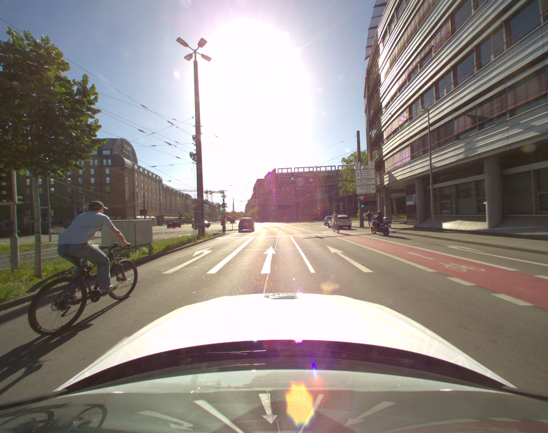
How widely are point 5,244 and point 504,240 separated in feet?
107

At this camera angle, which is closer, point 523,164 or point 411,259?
point 411,259

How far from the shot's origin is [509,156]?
36.6 feet

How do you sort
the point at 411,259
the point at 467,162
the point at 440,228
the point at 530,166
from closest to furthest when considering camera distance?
the point at 411,259, the point at 530,166, the point at 467,162, the point at 440,228

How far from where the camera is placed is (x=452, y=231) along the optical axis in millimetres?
13509

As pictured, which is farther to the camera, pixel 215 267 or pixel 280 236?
pixel 280 236

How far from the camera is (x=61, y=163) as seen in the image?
5.27 m

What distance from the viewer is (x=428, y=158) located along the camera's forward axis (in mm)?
15473

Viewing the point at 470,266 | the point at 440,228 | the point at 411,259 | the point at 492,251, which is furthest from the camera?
the point at 440,228

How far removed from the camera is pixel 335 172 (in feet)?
257

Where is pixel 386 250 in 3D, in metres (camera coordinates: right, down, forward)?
(4.50, 1.44, 8.48)

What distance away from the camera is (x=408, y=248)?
29.2 feet

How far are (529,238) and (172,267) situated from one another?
15.3 metres

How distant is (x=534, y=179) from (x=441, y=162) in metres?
4.59

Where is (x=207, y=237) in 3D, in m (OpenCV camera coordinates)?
(-5.10, 1.61, 14.94)

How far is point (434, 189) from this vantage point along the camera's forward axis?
17104mm

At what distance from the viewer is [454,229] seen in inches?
542

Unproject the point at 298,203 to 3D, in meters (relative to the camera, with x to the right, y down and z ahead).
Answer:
(8.00, -4.61, 78.65)

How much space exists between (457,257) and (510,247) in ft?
11.7

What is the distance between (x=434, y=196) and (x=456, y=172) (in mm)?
2336

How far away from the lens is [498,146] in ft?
34.1

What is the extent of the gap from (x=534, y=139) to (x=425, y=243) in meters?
6.25

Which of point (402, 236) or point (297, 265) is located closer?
point (297, 265)
